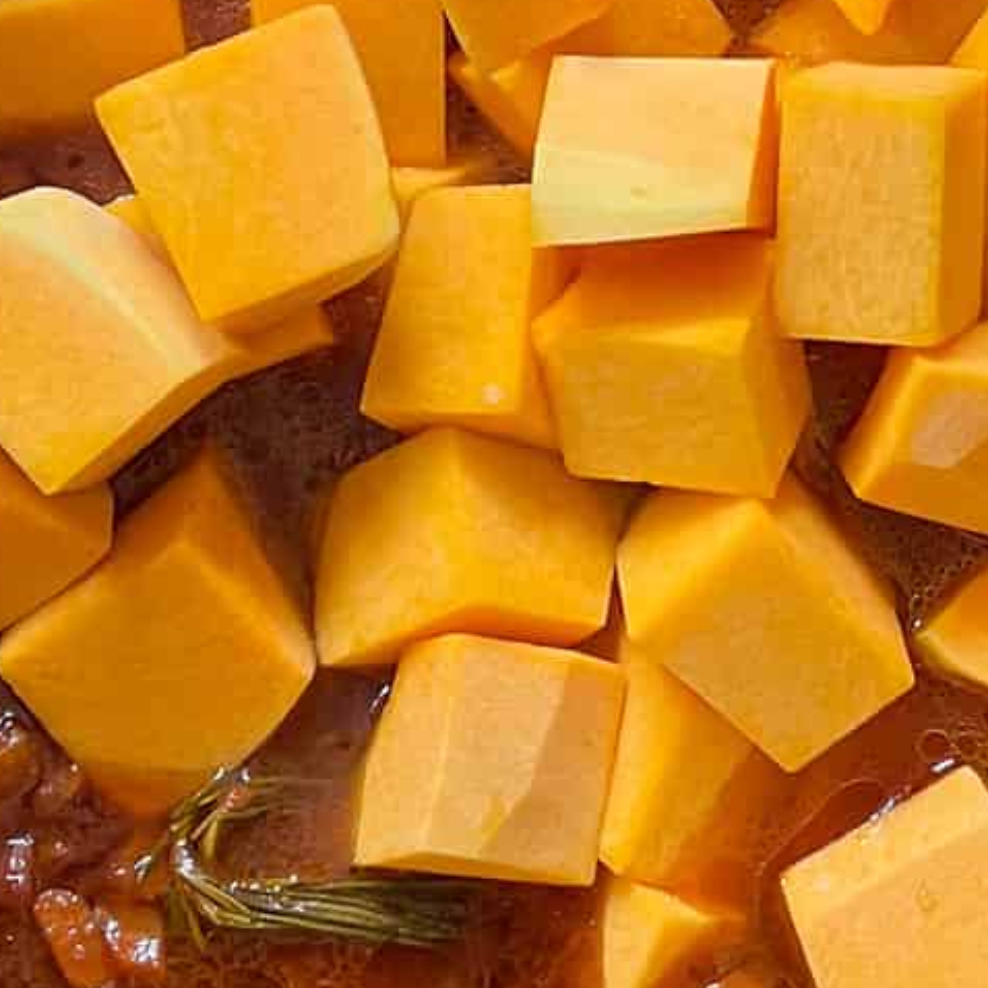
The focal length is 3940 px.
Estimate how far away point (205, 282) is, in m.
0.375
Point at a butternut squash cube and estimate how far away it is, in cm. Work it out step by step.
Position in the image: (166, 647)
Edges: (96, 786), (240, 503)
Size in the image = √((240 - 96)² + (786 - 503)²) = 318 px
Physical size ≈ 3.1 cm
Depth = focal length · physical size / size in the image = 3940 · 3.1 / 318 = 38.4 cm
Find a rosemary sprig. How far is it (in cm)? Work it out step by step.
Position in the image: (286, 889)
Edges: (156, 842), (461, 931)
Size in the image = √((461 - 156)² + (931 - 842)²) = 318 px
Physical size ≈ 3.1 cm
Depth = focal length · physical size / size in the image = 3940 · 3.1 / 318 = 38.4 cm
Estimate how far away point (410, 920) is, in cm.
38.2
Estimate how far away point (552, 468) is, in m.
0.389
